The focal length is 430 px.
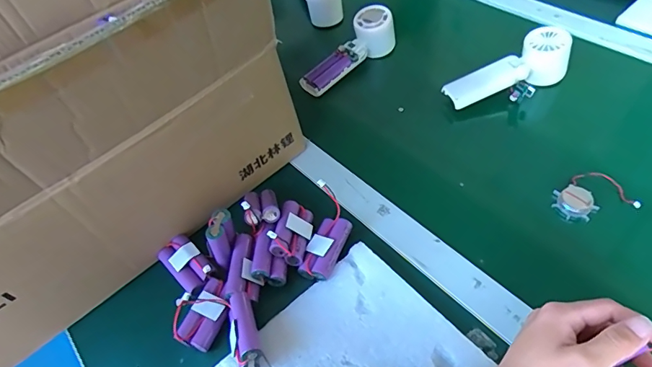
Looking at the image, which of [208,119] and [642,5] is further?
[642,5]

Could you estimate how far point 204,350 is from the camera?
407 mm

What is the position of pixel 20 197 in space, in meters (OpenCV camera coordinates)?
(-0.229, 0.011, 0.328)

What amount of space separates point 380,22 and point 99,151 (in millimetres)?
431

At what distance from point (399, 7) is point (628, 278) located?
2.542 feet

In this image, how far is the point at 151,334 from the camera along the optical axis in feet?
1.410

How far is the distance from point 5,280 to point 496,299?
425 millimetres

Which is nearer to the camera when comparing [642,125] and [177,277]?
[177,277]

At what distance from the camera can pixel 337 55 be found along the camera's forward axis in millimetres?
635

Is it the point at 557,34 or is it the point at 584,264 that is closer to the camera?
the point at 557,34

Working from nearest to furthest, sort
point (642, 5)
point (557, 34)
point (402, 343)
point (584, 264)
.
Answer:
point (402, 343), point (557, 34), point (642, 5), point (584, 264)

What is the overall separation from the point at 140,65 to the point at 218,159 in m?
0.145

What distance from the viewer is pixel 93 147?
34.3 centimetres

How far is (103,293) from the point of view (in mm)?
446

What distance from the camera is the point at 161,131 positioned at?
0.382m

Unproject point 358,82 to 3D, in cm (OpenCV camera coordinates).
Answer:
(5.0, -15.6, 67.1)

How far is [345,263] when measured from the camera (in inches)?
17.07

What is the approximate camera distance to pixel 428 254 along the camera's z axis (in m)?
0.441

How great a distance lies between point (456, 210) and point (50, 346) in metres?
1.192

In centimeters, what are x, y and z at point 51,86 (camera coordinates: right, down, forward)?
(-17.5, -6.2, 28.0)

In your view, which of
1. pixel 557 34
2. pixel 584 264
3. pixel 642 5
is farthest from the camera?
pixel 584 264

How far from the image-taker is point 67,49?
0.908 ft

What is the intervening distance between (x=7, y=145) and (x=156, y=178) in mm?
131
